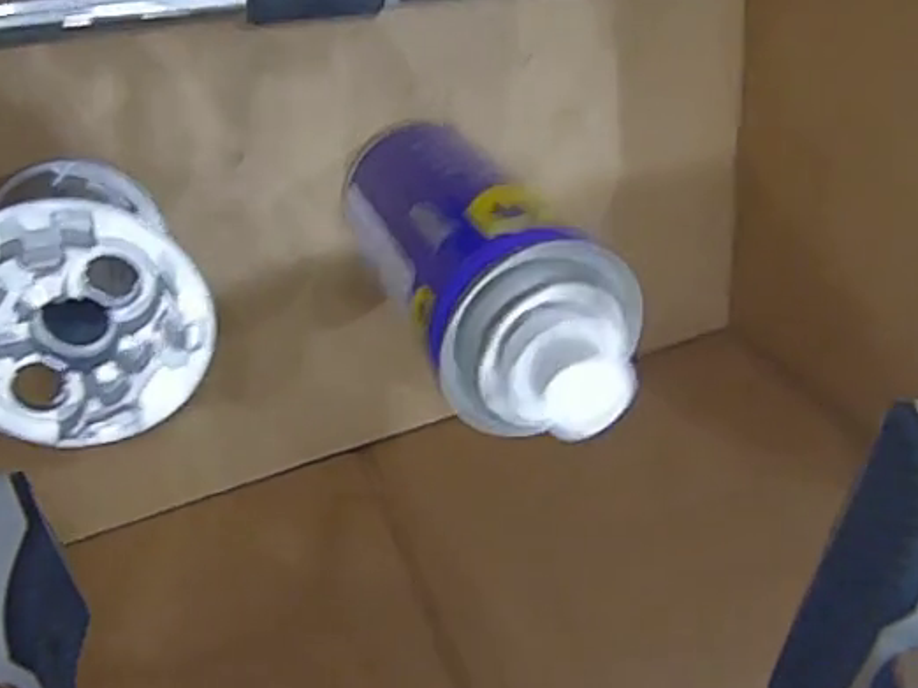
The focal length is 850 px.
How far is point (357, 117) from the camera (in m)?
0.23
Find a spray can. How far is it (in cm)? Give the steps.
Location: (526, 312)
Opposite edges: (416, 325), (578, 232)
Apparent span = √((578 - 416)² + (325 - 232)²) = 187 px
Physical span ≈ 3.9 cm
Depth = focal length × physical span / apparent span = 850 × 3.9 / 187 = 17.7 cm
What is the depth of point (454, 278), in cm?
17.1
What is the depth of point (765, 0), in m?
0.24
